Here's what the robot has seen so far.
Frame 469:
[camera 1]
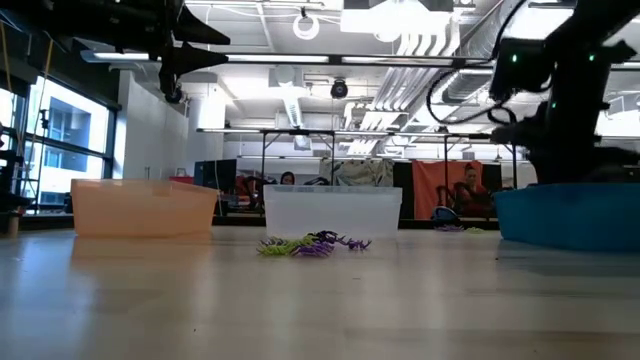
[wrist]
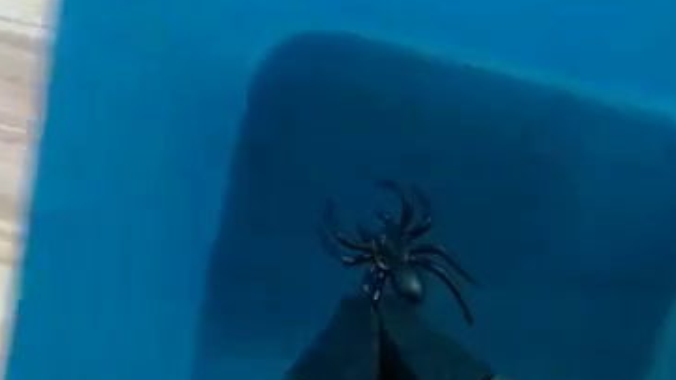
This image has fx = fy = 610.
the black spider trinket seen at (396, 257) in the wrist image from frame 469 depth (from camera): 14.3 cm.
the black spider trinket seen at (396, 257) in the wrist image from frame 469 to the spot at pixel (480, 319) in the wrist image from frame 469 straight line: 2.4 cm.
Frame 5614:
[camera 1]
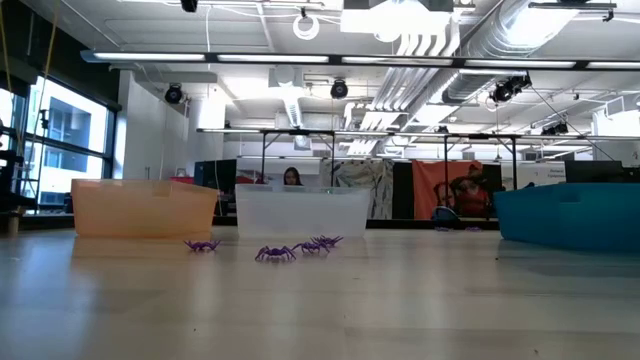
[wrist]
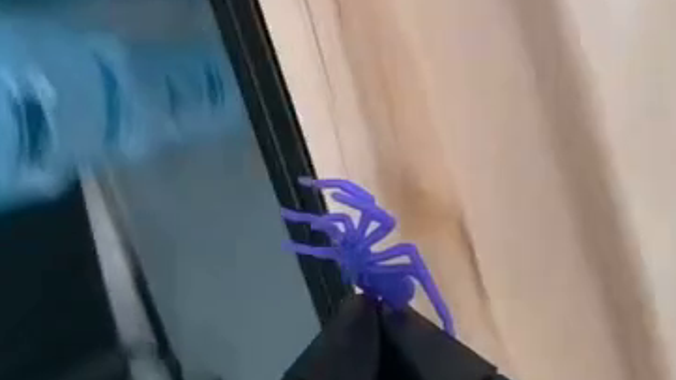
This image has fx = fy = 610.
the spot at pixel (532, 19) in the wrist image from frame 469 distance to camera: 13.4 cm.
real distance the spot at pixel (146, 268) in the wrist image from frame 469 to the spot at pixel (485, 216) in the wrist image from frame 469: 8.3 cm.
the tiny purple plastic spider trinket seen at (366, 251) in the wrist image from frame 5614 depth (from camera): 9.3 cm.
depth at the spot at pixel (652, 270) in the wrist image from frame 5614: 15.1 cm.
